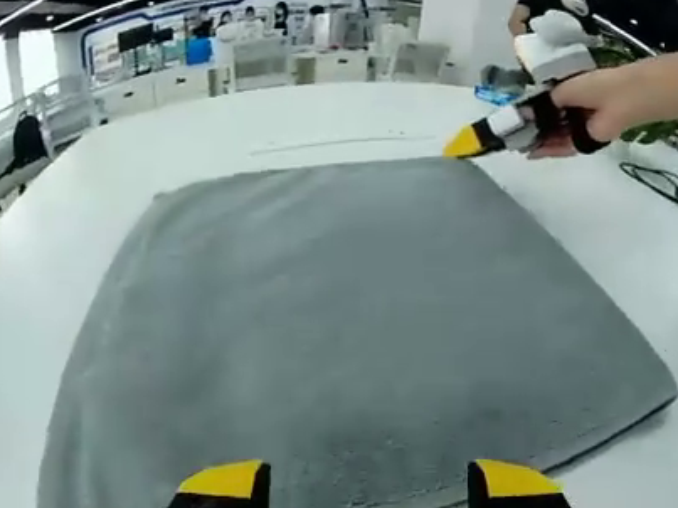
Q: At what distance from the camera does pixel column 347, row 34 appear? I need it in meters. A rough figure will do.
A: ~3.05 metres
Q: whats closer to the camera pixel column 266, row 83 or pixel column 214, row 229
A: pixel column 214, row 229
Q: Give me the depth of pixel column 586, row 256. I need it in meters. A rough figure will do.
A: ~0.27 metres
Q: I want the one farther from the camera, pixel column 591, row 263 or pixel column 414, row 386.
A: pixel column 591, row 263
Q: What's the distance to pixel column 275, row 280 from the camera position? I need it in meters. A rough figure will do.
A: ~0.24 metres
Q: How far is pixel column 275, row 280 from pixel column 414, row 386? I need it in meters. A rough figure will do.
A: ~0.12 metres
